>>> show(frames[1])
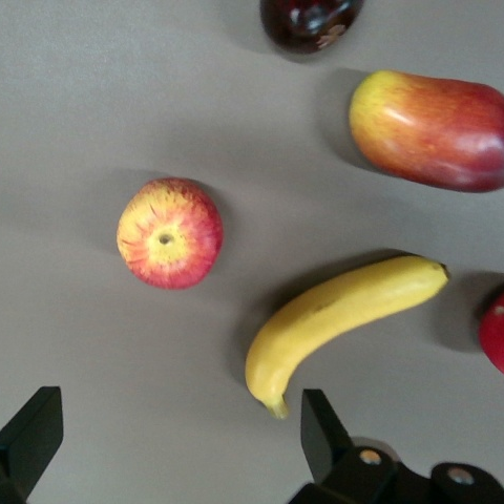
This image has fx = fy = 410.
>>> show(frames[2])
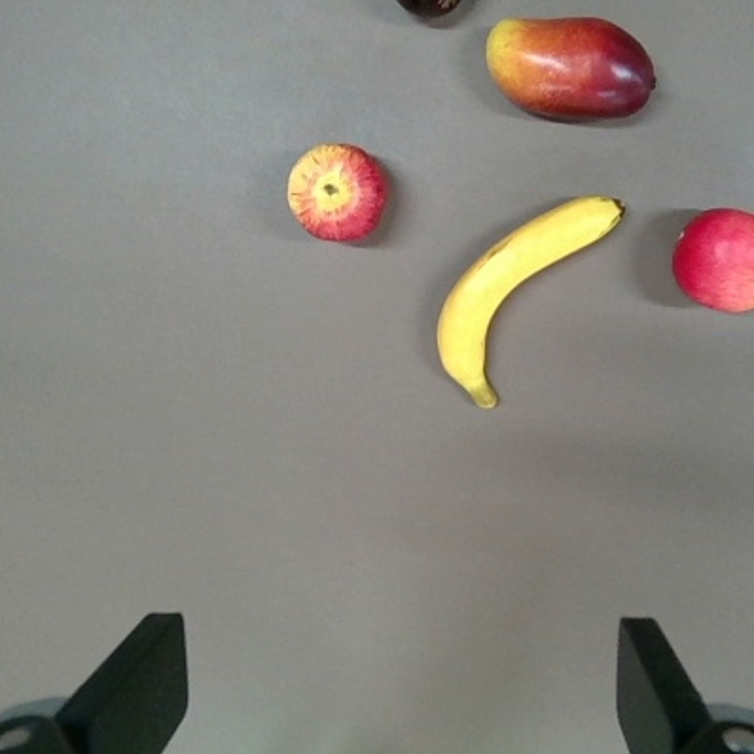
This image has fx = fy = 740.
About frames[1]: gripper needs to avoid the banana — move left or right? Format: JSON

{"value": "left"}

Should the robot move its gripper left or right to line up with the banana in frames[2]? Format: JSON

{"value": "right"}

